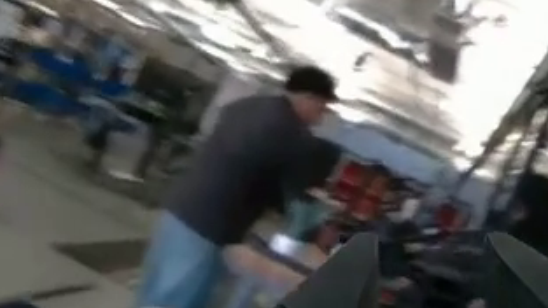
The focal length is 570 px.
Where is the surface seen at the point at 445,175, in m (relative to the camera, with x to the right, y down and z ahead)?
(1.384, 0.177, 4.426)

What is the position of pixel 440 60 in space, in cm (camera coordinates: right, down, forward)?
(129.3, -73.2, 427.9)

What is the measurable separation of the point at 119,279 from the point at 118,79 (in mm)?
2154

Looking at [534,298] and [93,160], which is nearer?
[534,298]

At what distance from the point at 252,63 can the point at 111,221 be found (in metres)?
1.764

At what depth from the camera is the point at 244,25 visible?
5181 mm

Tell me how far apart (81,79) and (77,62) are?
0.489 feet

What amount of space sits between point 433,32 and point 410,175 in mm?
1182

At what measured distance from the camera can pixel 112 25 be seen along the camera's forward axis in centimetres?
520.5

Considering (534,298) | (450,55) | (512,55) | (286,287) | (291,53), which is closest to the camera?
(534,298)

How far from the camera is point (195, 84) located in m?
5.229

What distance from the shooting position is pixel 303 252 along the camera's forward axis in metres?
2.165

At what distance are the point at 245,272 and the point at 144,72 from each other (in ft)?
11.944

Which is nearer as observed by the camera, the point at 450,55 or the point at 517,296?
the point at 517,296

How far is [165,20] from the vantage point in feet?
17.056

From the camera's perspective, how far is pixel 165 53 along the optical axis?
521.6 cm

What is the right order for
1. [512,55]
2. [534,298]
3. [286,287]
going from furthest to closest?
[512,55] → [286,287] → [534,298]

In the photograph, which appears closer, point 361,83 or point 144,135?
point 361,83

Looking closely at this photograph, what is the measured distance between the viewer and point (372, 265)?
0.088m

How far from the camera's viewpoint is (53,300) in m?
3.078

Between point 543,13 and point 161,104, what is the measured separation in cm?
337.6

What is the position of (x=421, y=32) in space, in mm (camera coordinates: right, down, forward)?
(1086, -902, 4086)

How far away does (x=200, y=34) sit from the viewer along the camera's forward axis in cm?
520.1
